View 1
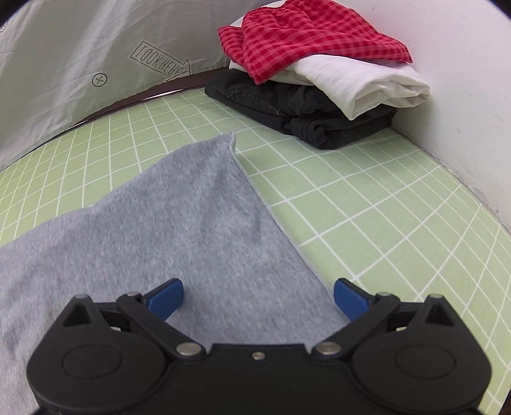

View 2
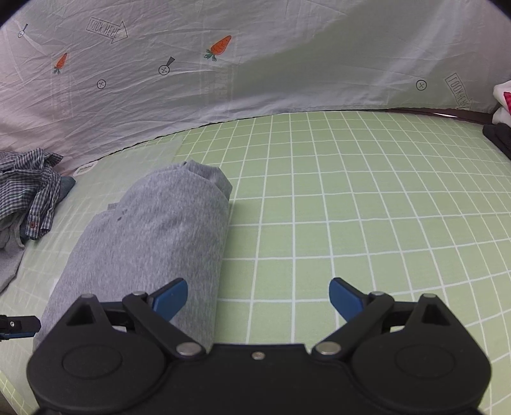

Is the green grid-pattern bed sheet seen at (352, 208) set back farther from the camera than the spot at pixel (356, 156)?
no

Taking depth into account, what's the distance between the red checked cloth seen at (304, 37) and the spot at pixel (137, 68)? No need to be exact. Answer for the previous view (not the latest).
30 cm

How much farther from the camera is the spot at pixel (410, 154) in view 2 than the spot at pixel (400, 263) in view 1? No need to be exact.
15 cm

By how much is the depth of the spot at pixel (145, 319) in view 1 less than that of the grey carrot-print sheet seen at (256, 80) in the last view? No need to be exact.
38 cm

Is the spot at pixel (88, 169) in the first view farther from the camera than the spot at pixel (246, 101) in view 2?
no

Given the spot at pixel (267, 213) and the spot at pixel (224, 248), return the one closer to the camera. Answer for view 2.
the spot at pixel (224, 248)

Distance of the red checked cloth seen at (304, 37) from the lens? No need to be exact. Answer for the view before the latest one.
22 cm

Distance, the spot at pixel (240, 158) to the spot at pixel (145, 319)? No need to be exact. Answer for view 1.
22 cm

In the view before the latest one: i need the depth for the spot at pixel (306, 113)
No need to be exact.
25 cm

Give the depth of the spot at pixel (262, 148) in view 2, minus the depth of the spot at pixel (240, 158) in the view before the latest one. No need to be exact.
13 cm

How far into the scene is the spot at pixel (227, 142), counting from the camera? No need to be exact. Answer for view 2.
43 cm

